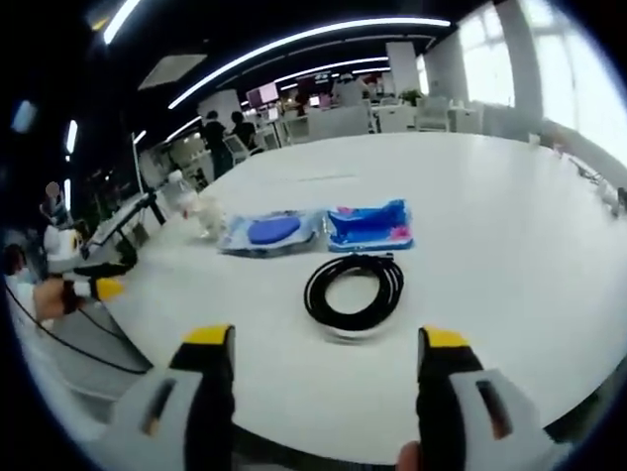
how far apart the blue packet located at 368,225 and the disc bag located at 267,231
In m, please.
around 0.2 metres
How far into the scene is the point at 469,128, counting from the camera? In m, please.
around 2.0 metres
What's the camera-distance offset of the point at 154,183 beyond the blue packet located at 368,225? In m, please.
around 3.5 metres
how far is it the point at 154,183 to the point at 354,99
In m, please.
around 4.7 metres
Which is the closer of the two, the point at 354,99 or the disc bag located at 267,231?
the disc bag located at 267,231
Estimate the true distance between the point at 328,114 and the point at 216,125. In m, please.
around 2.7 metres
Is the point at 346,118 more distant from the camera than 3 metres? Answer yes or no.
no
